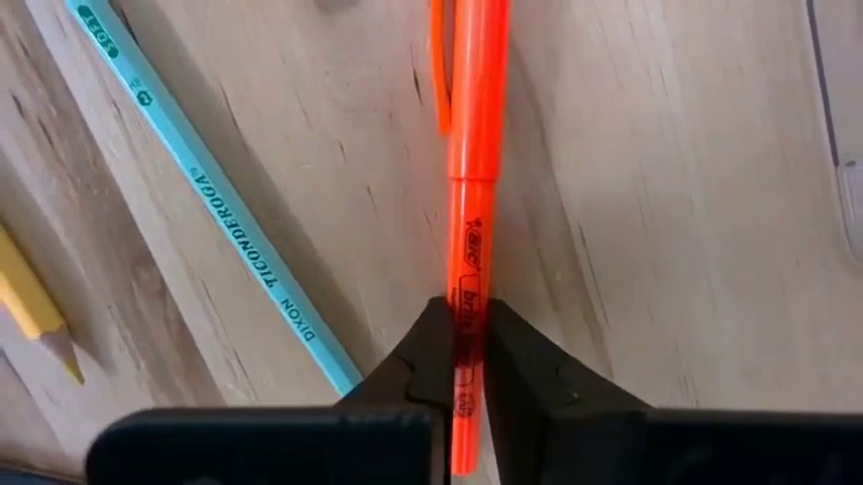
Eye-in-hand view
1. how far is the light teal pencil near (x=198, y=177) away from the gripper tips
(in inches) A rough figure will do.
3 in.
